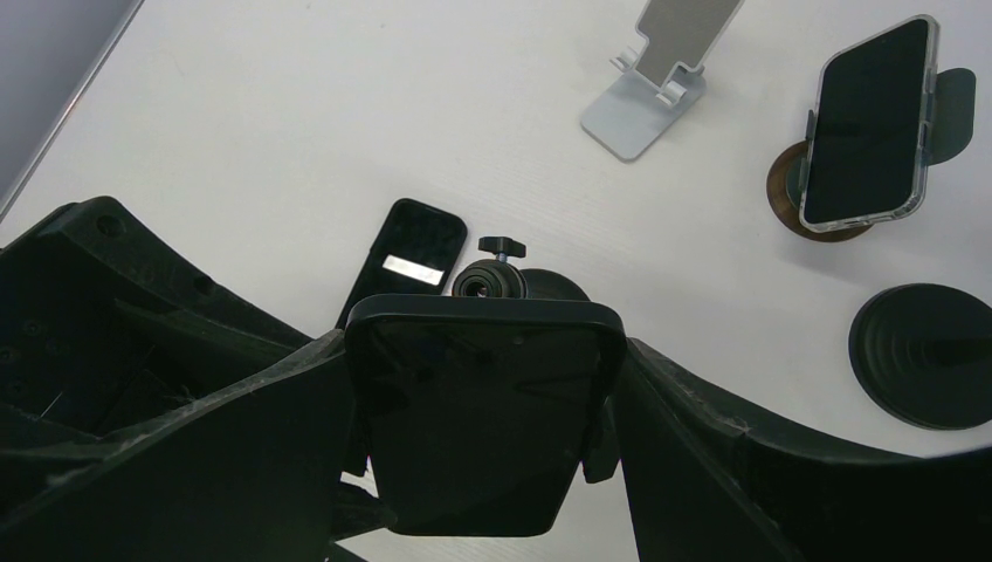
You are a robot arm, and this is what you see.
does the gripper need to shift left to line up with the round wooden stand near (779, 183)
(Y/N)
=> N
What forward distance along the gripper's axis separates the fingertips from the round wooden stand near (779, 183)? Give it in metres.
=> 0.261 m
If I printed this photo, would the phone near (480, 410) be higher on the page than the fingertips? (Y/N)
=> N
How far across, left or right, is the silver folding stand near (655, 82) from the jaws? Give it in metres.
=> right 0.139 m
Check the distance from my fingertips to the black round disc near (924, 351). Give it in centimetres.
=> 41.0 cm
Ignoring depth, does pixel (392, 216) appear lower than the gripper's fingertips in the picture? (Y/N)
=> N
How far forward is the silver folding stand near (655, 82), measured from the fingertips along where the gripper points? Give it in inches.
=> 12.5 in
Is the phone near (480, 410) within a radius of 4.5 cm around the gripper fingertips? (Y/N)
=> Y
